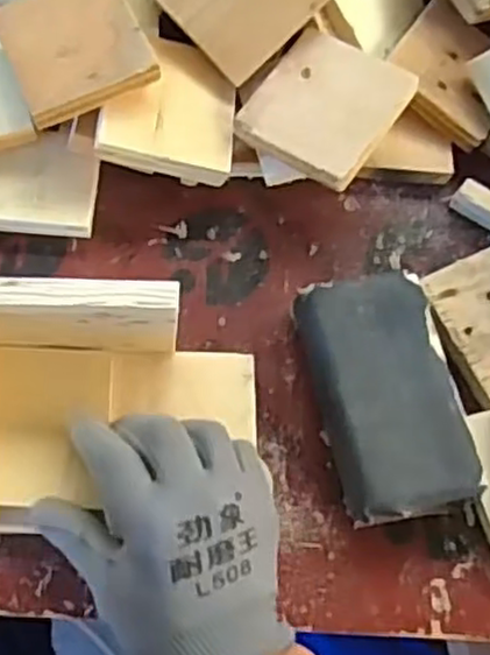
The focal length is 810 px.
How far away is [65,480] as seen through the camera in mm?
448

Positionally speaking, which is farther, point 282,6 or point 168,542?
point 282,6

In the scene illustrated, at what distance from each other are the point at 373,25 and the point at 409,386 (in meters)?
0.256

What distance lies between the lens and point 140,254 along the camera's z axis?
1.704 feet

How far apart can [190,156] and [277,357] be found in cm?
13.7

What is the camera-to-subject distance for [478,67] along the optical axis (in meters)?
0.538

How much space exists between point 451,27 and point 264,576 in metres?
0.394

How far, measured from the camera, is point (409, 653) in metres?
0.575

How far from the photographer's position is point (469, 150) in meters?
0.554

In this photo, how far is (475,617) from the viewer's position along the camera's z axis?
18.77 inches

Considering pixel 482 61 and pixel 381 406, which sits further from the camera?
pixel 482 61

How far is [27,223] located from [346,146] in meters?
0.208

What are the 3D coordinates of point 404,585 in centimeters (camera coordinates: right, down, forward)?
(8.9, 14.4, 47.8)

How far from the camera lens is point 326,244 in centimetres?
53.8

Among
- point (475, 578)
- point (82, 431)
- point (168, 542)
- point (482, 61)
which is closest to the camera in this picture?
point (168, 542)

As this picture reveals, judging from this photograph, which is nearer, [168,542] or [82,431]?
[168,542]

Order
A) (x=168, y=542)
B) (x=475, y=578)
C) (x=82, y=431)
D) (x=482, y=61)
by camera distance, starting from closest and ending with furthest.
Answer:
(x=168, y=542) < (x=82, y=431) < (x=475, y=578) < (x=482, y=61)

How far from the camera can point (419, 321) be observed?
495mm

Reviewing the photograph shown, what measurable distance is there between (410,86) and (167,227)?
180mm

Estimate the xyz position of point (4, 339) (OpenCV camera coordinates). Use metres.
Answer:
(-0.142, 0.007, 0.468)

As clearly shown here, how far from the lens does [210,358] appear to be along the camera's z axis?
49.0 centimetres

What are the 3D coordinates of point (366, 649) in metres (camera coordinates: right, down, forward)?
(0.081, 0.216, 0.577)

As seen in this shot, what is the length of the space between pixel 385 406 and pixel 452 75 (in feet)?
0.789
